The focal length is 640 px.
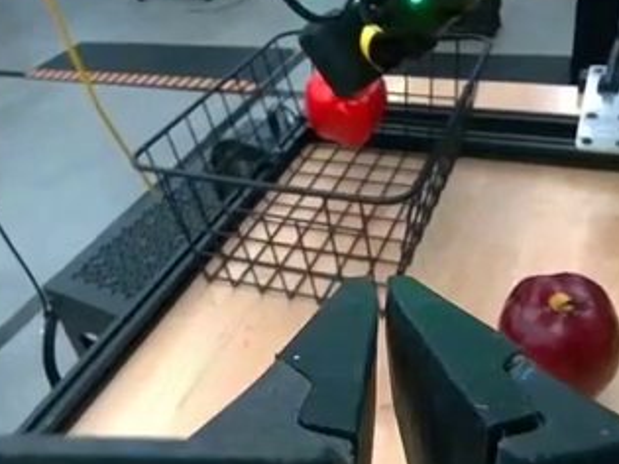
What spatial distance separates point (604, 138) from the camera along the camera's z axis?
59.3 centimetres

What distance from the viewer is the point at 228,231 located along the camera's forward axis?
58.7 centimetres

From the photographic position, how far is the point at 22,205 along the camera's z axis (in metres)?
2.428

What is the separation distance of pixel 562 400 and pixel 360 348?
24 millimetres

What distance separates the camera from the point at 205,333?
492 mm

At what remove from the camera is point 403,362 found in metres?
0.094

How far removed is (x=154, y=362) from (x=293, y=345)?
418 mm

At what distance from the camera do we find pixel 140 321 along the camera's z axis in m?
0.488

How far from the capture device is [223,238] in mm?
577

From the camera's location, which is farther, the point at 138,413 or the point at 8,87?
the point at 8,87

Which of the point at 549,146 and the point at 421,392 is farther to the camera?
the point at 549,146

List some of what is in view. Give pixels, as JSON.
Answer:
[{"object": "basket walls", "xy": [321, 195]}]

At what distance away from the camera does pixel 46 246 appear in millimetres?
2178

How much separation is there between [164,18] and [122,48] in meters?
0.462

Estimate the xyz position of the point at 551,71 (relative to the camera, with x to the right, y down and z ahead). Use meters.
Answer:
(1.059, -0.702, 2.739)

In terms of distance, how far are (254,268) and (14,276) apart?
1.767 m

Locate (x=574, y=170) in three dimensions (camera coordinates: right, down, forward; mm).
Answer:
(252, -59, 597)

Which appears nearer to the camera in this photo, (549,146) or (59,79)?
(549,146)
